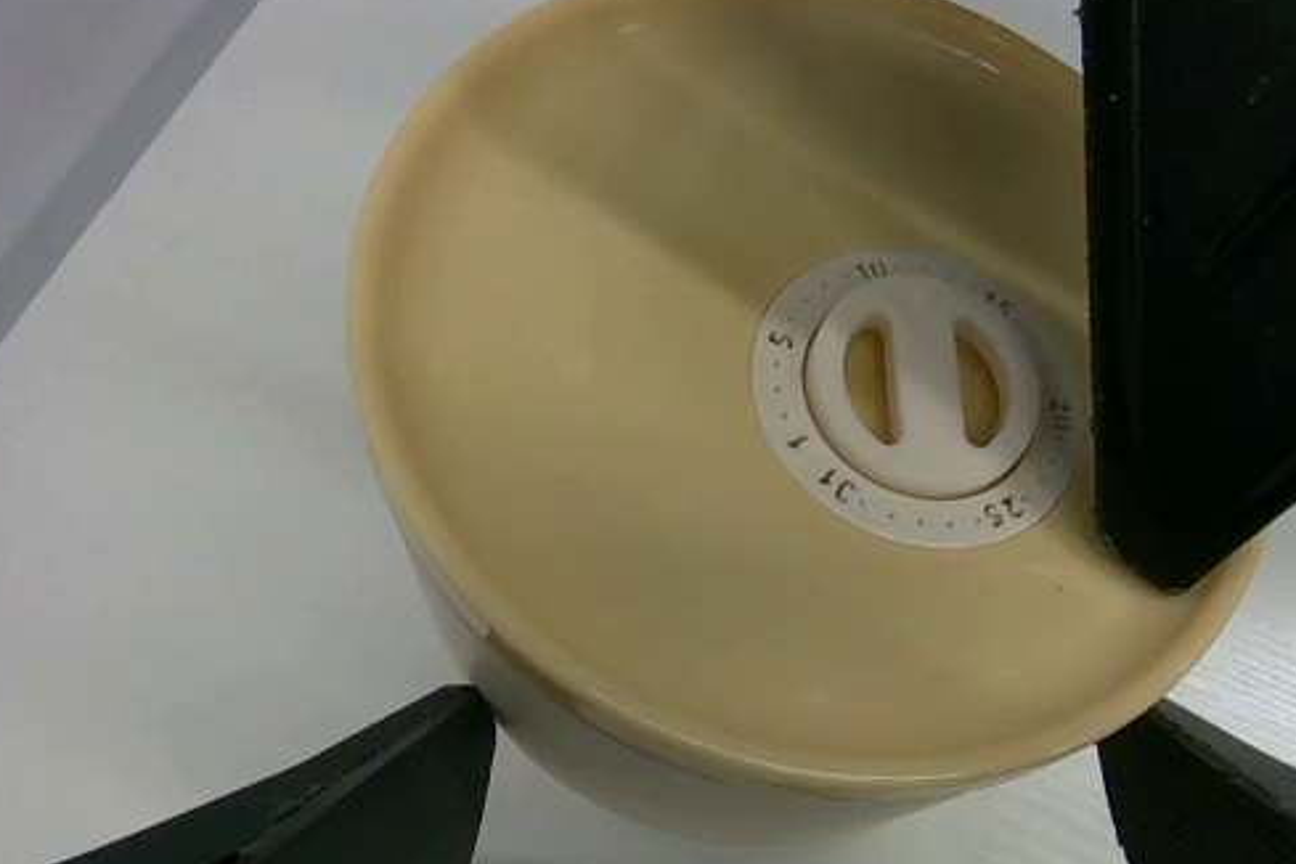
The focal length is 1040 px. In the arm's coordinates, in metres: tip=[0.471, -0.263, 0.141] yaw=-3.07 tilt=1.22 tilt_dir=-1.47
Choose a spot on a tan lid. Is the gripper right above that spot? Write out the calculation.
Tan lid: pixel (597, 202)
Where the gripper would land: (785, 709)
Error right in the picture ≈ -0.019 m
Error up in the picture ≈ 0.053 m
Picture right, in the arm's axes = (cos(yaw), sin(yaw)) = (cos(-3.07), sin(-3.07)) = (-0.997, -0.072)
Picture up, in the arm's axes = (-sin(yaw), cos(yaw)) = (0.072, -0.997)
Move = error right × picture right + error up × picture up = -0.019 × (-0.997, -0.072) + 0.053 × (0.072, -0.997) = (0.023, -0.051) m
Target = tip + move = (0.471, -0.263) + (0.023, -0.051) = (0.494, -0.314) m
Distance to move = √(0.023² + (-0.051)²) = 0.056 m
Lined up (within 0.02 m)? 0.056 ≥ 0.02, so no
